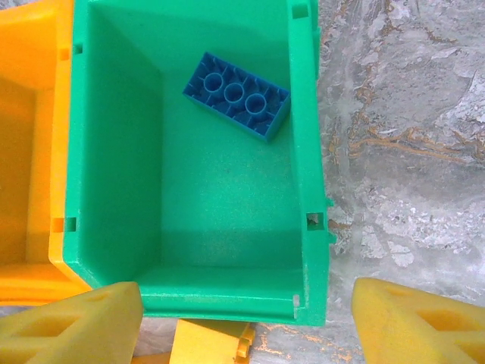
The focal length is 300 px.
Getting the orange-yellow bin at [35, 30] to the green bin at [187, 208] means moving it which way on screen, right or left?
right
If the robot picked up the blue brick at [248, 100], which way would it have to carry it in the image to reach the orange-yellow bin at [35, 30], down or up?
up
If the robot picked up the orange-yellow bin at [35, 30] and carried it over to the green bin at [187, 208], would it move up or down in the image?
down
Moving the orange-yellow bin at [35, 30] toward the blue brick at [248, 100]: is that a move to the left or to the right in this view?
right
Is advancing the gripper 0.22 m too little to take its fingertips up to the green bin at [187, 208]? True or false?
False.
